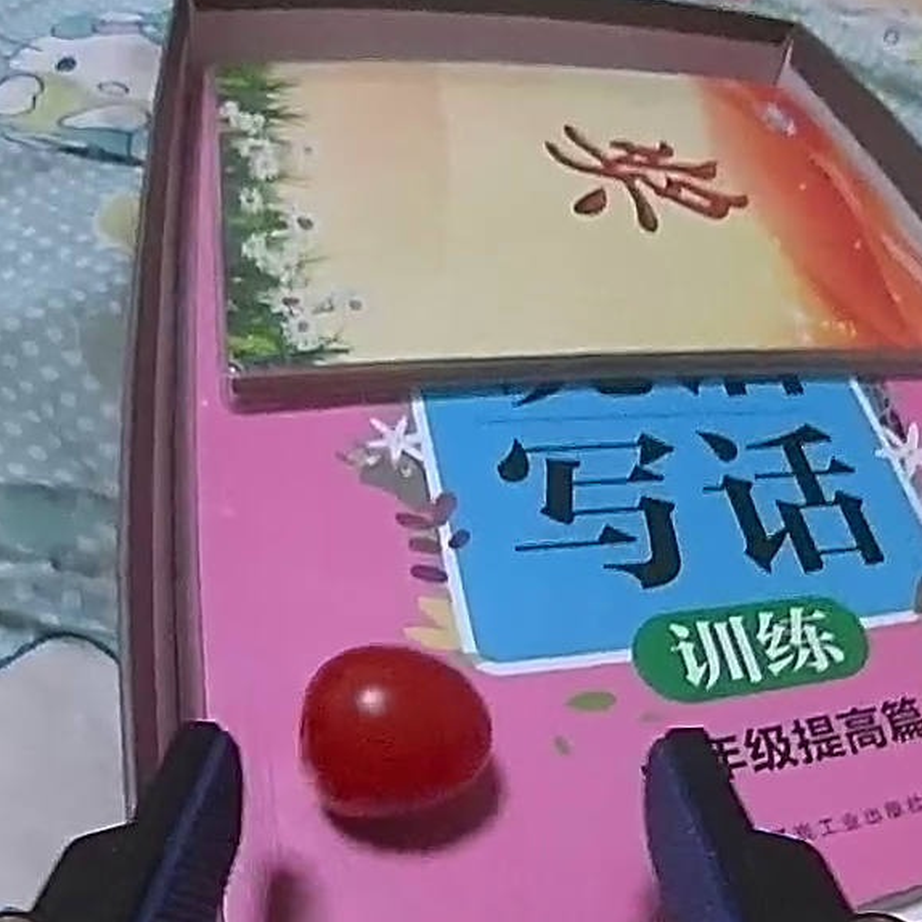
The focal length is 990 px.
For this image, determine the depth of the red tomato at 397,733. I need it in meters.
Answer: Maybe 0.133 meters.
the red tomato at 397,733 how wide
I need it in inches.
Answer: Close to 1.1 inches.
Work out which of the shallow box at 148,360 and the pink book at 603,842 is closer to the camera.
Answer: Pretty sure it's the pink book.
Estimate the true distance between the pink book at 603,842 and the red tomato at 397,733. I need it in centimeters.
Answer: Somewhere around 4.8 centimeters.
